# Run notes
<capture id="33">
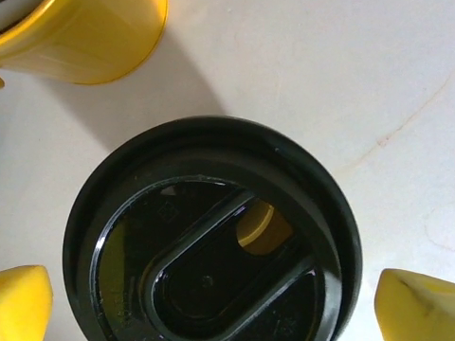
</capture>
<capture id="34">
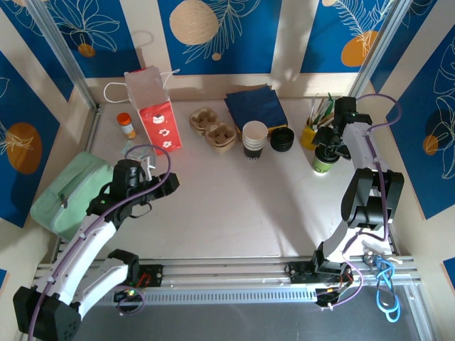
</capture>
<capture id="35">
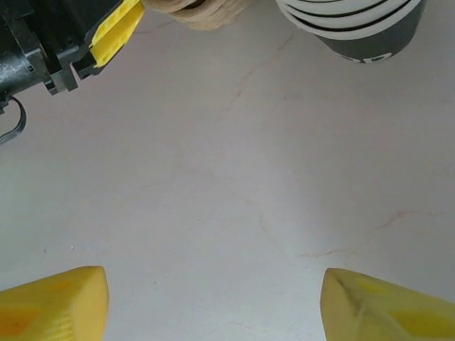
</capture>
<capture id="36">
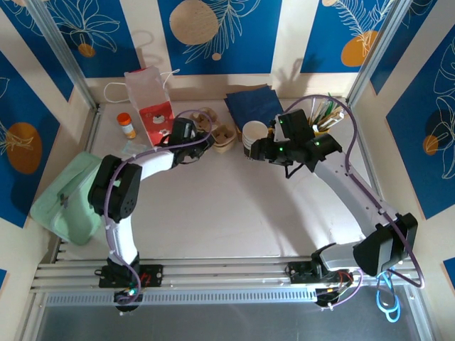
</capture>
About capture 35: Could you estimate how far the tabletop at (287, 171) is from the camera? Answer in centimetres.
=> 31.5 centimeters.
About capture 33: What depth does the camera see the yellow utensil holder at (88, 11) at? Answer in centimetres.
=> 11.9 centimeters.
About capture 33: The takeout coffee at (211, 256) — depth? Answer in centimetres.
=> 10.0 centimeters.
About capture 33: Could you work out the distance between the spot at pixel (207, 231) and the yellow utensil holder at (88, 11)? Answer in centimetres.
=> 8.3 centimeters.
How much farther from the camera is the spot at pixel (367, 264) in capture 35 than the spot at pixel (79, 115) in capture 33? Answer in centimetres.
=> 7.5 centimeters.
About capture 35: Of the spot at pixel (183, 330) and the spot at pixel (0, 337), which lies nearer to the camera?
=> The spot at pixel (0, 337).
